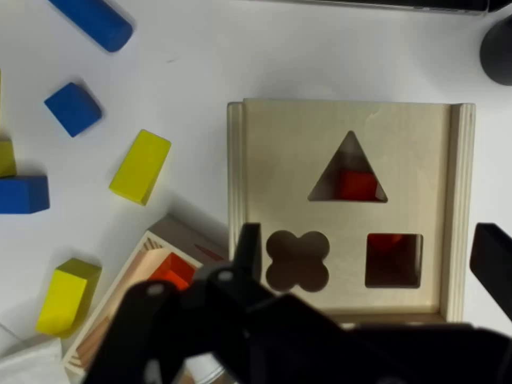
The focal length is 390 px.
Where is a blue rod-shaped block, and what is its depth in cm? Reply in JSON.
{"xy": [8, 195], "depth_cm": 32.4}
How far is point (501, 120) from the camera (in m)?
0.366
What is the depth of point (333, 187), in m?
0.246
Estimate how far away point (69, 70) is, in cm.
34.2
